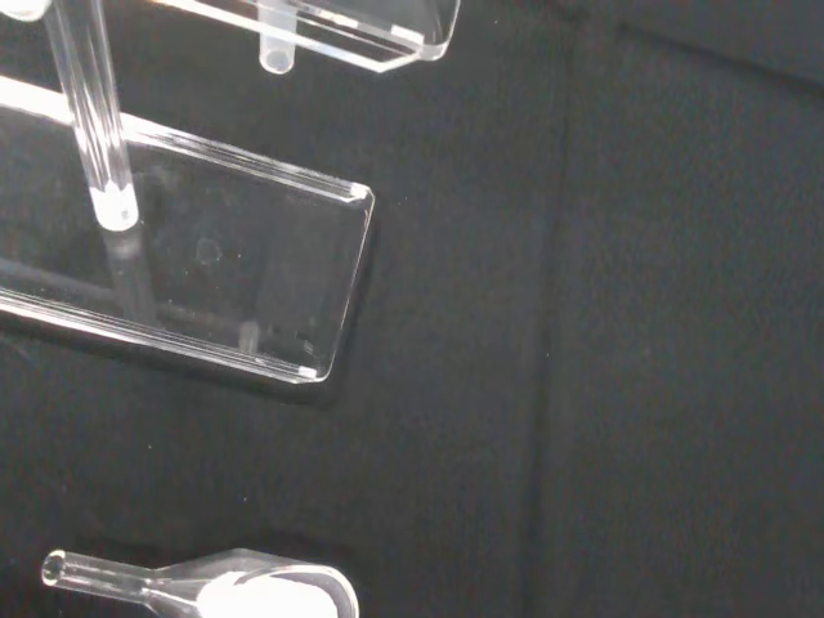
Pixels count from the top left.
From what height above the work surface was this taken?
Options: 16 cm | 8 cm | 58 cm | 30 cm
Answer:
30 cm
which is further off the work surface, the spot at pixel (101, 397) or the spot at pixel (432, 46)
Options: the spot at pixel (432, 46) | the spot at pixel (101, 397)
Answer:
the spot at pixel (432, 46)
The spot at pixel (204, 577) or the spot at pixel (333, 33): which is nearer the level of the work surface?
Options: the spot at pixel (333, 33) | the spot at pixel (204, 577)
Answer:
the spot at pixel (204, 577)
